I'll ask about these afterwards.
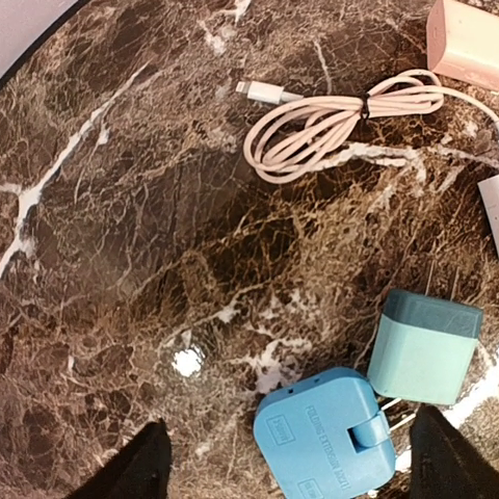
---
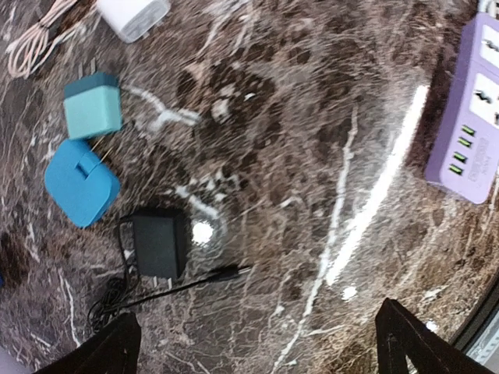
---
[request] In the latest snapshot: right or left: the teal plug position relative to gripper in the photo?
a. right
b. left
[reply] b.
